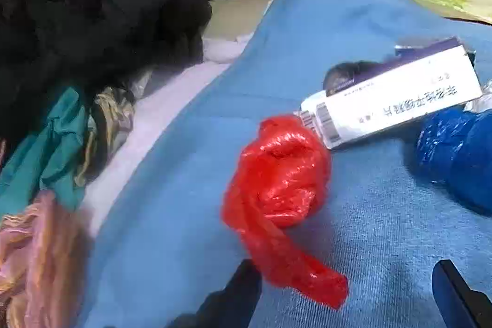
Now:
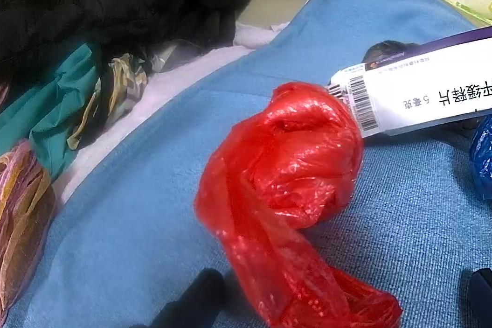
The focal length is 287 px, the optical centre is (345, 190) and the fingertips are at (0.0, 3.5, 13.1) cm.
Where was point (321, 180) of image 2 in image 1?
[304, 190]
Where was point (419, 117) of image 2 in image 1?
[371, 128]
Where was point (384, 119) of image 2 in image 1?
[344, 133]
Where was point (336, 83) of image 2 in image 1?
[305, 109]
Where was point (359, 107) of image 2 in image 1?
[325, 126]
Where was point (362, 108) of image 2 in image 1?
[327, 127]
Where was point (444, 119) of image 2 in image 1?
[390, 127]
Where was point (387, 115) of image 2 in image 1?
[347, 130]
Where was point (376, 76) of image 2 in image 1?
[334, 101]
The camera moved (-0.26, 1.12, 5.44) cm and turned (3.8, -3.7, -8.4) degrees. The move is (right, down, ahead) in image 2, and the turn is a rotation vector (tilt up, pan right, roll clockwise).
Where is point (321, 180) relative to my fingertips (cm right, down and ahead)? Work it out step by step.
Match in image 1: (304, 190)
Lens distortion: small
Corrected for the turn = (304, 190) rotated by (-3.8, 3.7, 8.4) degrees = (322, 204)
Shift in y = 204 − 180 = 24 px
Pixels from centre = 204 − 190 = 14 px
Depth = (focal length × move down − pixels from centre × move ahead) ÷ shift = (287 × 1.12 − 14 × 5.44) ÷ 24 = (321.44 − 76.16) ÷ 24 = 245.28 ÷ 24 = 10.2 cm
Right of the camera = (x − centre x) × depth ÷ focal length = (321 − 345) × 10.2 ÷ 287 = -0.9 cm
Down from the camera = (y − centre y) × depth ÷ focal length = (180 − 190) × 10.2 ÷ 287 = -0.4 cm
Offset = (right, down, depth) − fingertips = (-0.9, -0.4, 10.2) − (0.0, 3.5, 13.1) = (-0.9, -3.9, -2.9) cm
Between the fingers? no
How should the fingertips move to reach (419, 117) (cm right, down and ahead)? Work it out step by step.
Match in image 1: (371, 128)
Lens distortion: small
Corrected for the turn = (371, 128) rotated by (-3.8, 3.7, 8.4) degrees = (397, 153)
Shift in y = 153 − 117 = 36 px
Pixels from centre = 153 − 190 = -37 px
Depth = (focal length × move down − pixels from centre × move ahead) ÷ shift = (287 × 1.12 − (-37) × 5.44) ÷ 36 = (321.44 − (-201.28)) ÷ 36 = 522.72 ÷ 36 = 14.5 cm
Right of the camera ≈ 3.9 cm
Down from the camera ≈ -3.8 cm
Offset = (right, down, depth) − fingertips = (3.9, -3.8, 14.5) − (0.0, 3.5, 13.1) = (3.9, -7.3, 1.4) cm
Between the fingers? no
